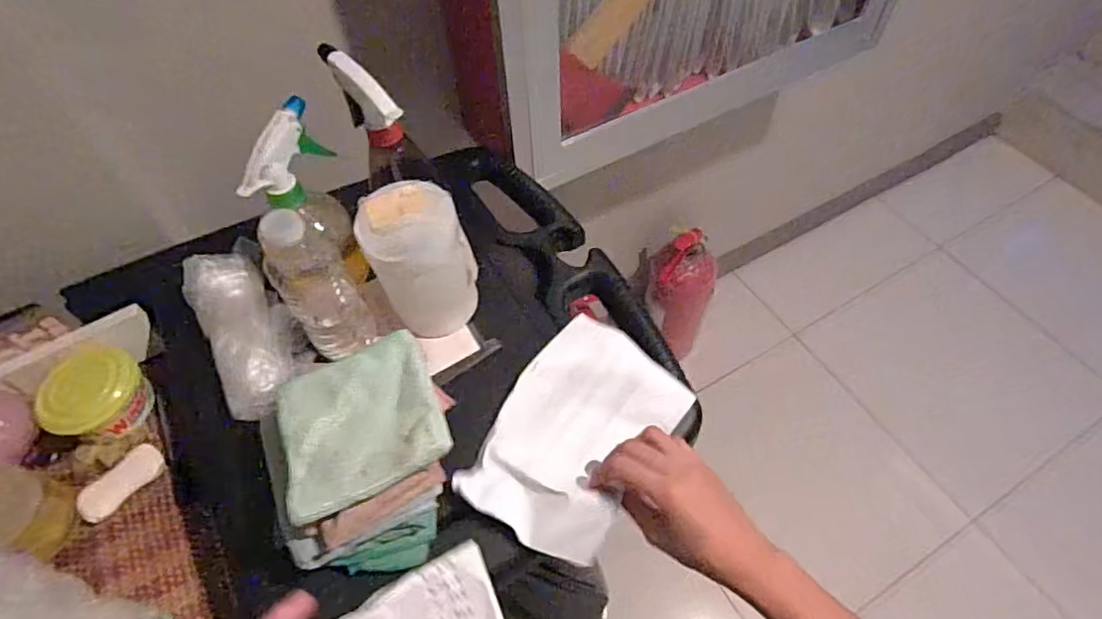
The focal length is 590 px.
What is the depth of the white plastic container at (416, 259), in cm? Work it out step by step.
Opposite edges: (388, 184), (456, 331)
Actual size ≈ 15.1 cm
Size in pixels = √((456 - 388)² + (331 - 184)²) = 162 px
Depth = focal length × actual size / size in pixels = 590 × 15.1 / 162 = 55.0 cm
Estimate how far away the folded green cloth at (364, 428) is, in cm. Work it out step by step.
Opposite edges: (285, 507), (450, 430)
Actual size ≈ 13.5 cm
Size in pixels = √((450 - 285)² + (507 - 430)²) = 182 px
Depth = focal length × actual size / size in pixels = 590 × 13.5 / 182 = 43.8 cm
